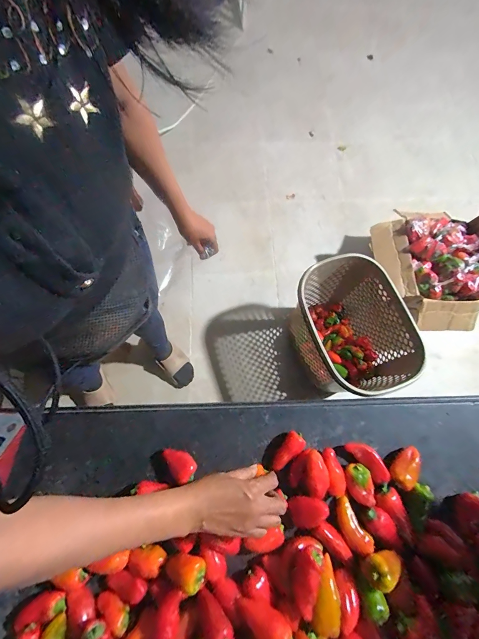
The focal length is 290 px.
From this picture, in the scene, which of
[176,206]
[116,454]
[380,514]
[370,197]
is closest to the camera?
[380,514]

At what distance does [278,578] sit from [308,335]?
2.975 ft

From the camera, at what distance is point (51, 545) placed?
273 millimetres

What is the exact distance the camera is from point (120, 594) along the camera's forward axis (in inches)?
16.35

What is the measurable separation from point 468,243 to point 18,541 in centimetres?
134.8

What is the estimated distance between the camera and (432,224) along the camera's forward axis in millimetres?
1128

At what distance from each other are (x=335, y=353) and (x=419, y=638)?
79.0cm

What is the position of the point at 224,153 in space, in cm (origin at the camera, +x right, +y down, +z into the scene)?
(-8.4, -91.1, 161.4)

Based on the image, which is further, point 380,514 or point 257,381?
point 257,381

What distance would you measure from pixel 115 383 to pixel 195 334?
0.394 meters

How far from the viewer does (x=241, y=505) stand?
0.379 meters

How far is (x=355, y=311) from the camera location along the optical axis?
1.180m

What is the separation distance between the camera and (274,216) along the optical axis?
149.4 centimetres

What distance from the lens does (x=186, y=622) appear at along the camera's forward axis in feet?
1.298

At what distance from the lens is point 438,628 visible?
15.32 inches

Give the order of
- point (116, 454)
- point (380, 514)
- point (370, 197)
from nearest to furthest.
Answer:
point (380, 514), point (116, 454), point (370, 197)

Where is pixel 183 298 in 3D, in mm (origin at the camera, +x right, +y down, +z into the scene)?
(-252, -97, 1327)

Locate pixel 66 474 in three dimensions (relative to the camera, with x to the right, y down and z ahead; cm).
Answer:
(-27.0, 24.2, 45.7)

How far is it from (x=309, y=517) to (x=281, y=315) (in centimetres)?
94.0

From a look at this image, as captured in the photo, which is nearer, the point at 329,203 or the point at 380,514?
the point at 380,514

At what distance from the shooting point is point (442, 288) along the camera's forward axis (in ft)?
3.371

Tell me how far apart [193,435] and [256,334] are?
2.700ft

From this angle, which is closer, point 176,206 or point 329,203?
point 176,206
